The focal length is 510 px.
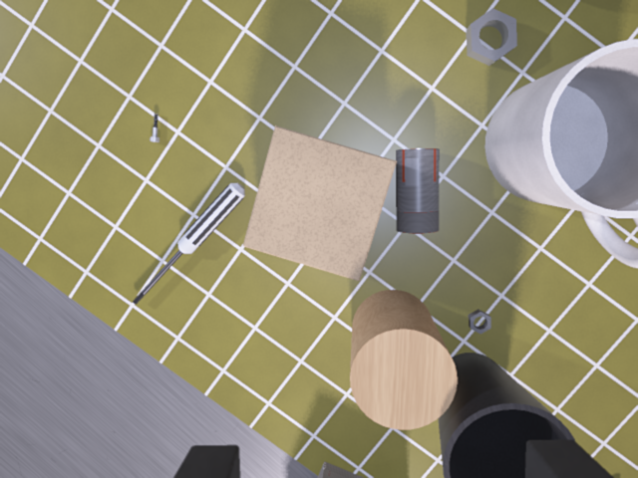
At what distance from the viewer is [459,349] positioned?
1.100ft

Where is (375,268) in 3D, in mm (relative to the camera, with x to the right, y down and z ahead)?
(37, 19, 332)

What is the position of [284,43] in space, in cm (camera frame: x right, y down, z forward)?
(-2.1, -12.2, 31.6)

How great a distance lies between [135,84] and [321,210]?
0.516ft

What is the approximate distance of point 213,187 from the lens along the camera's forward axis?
0.333 meters

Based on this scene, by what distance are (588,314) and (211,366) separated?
0.252 metres

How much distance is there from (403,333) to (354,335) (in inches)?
1.91

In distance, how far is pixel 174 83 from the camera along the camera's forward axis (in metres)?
0.325

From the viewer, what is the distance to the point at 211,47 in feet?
1.051

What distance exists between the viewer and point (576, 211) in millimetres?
317

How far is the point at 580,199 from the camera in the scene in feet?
0.720

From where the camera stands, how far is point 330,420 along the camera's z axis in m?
0.349

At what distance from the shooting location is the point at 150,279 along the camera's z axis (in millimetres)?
345

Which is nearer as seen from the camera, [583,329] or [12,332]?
[583,329]

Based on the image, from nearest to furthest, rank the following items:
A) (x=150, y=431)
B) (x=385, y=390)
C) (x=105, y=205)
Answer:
(x=385, y=390) → (x=105, y=205) → (x=150, y=431)

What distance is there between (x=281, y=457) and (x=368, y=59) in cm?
27.6

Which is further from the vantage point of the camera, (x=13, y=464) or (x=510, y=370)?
(x=13, y=464)
